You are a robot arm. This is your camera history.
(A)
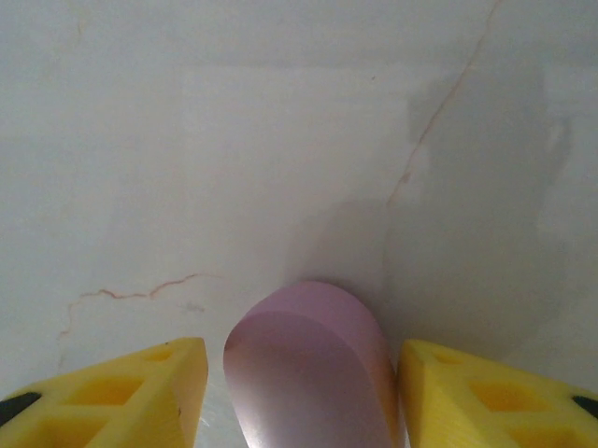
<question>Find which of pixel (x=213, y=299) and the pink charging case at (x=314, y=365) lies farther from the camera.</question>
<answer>pixel (x=213, y=299)</answer>
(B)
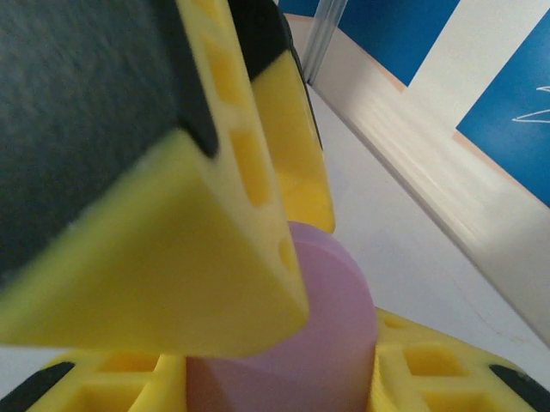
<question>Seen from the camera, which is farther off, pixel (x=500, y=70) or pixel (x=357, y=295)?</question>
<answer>pixel (x=500, y=70)</answer>
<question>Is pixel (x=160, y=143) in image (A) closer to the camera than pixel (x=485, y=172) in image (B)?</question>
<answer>yes</answer>
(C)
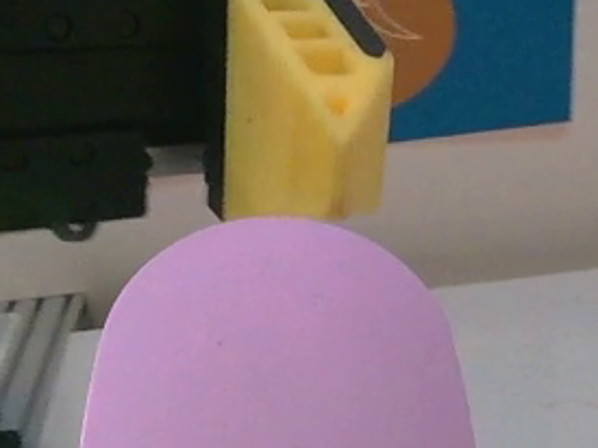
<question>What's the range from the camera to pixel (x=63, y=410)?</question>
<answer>about 70.7 cm</answer>
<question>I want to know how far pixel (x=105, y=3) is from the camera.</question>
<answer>about 19.1 cm</answer>
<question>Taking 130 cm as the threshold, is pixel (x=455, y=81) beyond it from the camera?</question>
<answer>no</answer>
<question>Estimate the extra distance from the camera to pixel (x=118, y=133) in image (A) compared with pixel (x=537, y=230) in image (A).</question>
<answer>about 4.0 cm</answer>
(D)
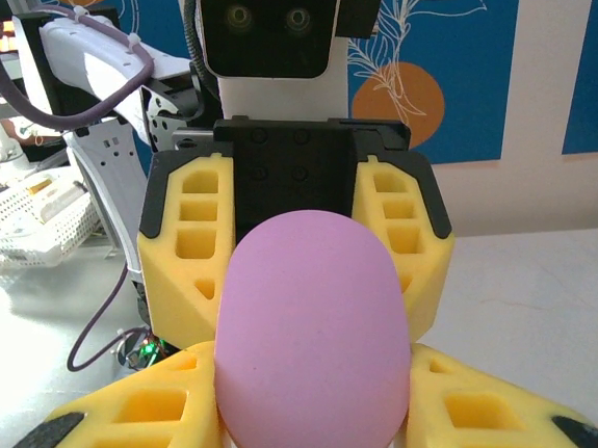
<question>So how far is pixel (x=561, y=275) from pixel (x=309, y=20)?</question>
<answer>about 68.2 cm</answer>
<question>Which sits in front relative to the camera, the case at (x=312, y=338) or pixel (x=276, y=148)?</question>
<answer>the case at (x=312, y=338)</answer>
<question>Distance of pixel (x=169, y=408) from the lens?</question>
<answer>about 7.1 cm</answer>
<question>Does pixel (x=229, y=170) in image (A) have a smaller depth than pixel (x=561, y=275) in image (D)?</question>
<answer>yes</answer>
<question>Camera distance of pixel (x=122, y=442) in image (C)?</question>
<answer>about 8.2 cm</answer>
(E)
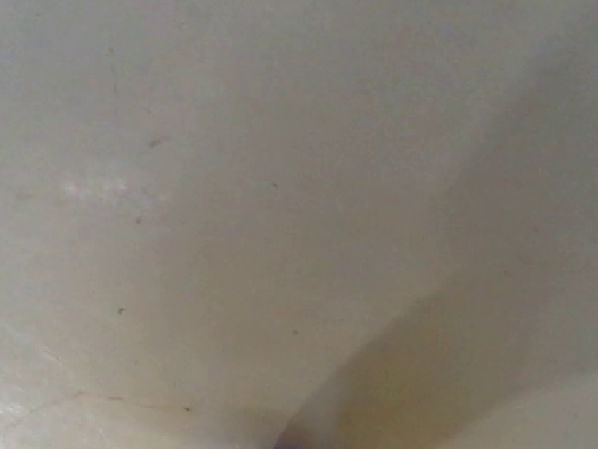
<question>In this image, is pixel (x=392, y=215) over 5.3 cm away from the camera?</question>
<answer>yes</answer>
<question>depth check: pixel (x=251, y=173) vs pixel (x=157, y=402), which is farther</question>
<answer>pixel (x=157, y=402)</answer>
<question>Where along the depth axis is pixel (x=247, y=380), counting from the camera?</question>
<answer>about 8.9 cm</answer>
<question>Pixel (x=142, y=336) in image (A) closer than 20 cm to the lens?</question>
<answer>yes</answer>
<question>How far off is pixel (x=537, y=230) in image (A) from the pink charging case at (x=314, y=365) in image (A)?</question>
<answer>about 5.8 cm</answer>
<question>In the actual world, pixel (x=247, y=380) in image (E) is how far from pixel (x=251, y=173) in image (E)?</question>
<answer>about 3.2 cm</answer>
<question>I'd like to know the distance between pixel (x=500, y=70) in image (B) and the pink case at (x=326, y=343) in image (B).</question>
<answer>about 56.9 cm</answer>
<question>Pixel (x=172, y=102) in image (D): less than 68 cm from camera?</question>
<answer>yes</answer>
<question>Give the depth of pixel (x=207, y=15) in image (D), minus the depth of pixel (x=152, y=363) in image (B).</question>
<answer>5.3 cm</answer>
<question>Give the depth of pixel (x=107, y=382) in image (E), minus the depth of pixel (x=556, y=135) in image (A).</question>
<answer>2.0 cm</answer>
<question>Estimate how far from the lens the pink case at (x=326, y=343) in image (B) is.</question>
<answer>about 6.6 cm</answer>
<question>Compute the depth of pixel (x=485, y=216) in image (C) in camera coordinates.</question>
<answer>about 84.9 cm</answer>
